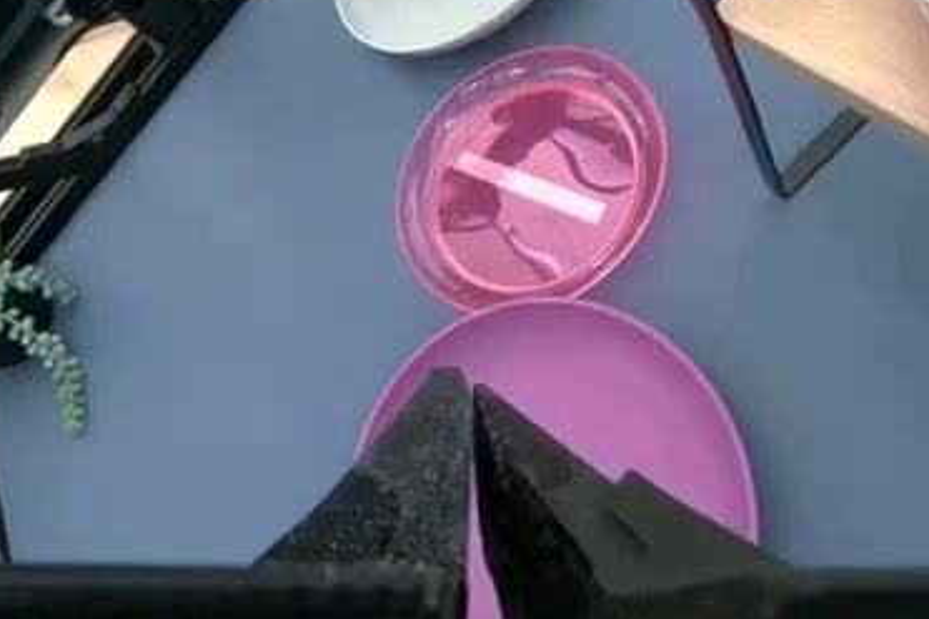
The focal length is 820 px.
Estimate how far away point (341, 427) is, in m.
0.464
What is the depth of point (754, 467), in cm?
33.7
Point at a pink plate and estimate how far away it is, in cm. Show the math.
Location: (537, 161)
Endpoints: (400, 194), (665, 156)
Size in pixels = √((665 − 400)² + (194 − 156)²) = 268 px
Actual size ≈ 15.3 cm
Distance = focal length × actual size / size in pixels = 820 × 15.3 / 268 = 46.8 cm
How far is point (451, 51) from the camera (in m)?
0.513
